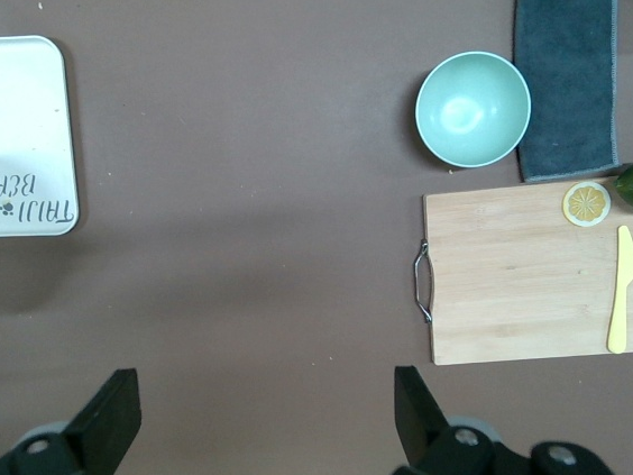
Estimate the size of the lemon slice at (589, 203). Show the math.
Physical size ~ 6.0 cm
Edges: (562, 203), (609, 203)
Size in the image = 609 - 562 = 47 px
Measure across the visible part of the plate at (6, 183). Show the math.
Physical size ~ 26.8 cm
Edges: (2, 38), (7, 235)
Size in the image = sqrt((7 - 2)**2 + (235 - 38)**2) = 197 px
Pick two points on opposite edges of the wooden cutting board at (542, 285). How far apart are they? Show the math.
Physical size ~ 23.4 cm
Edges: (535, 184), (547, 356)
Size in the image = sqrt((547 - 535)**2 + (356 - 184)**2) = 172 px
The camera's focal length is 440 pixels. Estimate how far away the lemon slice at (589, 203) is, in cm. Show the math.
Distance from the camera = focal length * physical size / size in the image = 440 * 6.0 / 47 = 56.2 cm
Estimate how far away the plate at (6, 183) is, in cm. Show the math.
Distance from the camera = focal length * physical size / size in the image = 440 * 26.8 / 197 = 59.9 cm
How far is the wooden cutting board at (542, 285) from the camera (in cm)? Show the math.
Distance from the camera = focal length * physical size / size in the image = 440 * 23.4 / 172 = 59.9 cm
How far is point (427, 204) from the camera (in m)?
0.565
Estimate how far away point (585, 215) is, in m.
0.554
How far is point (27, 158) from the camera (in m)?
0.594
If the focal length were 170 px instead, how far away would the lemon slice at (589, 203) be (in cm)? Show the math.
Distance from the camera = focal length * physical size / size in the image = 170 * 6.0 / 47 = 21.7 cm
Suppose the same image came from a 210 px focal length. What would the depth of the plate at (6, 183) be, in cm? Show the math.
Distance from the camera = focal length * physical size / size in the image = 210 * 26.8 / 197 = 28.6 cm
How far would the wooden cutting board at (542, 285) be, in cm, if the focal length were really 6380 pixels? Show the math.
Distance from the camera = focal length * physical size / size in the image = 6380 * 23.4 / 172 = 868.0 cm
